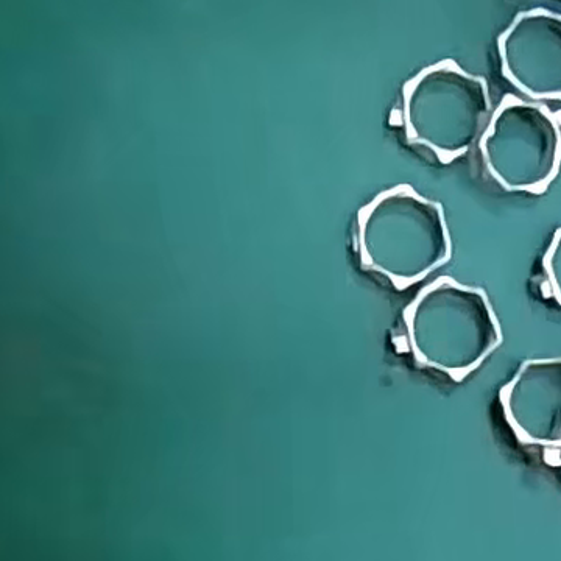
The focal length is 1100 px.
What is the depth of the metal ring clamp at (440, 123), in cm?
23.7
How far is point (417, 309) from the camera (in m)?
0.231
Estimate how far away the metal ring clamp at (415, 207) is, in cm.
23.4
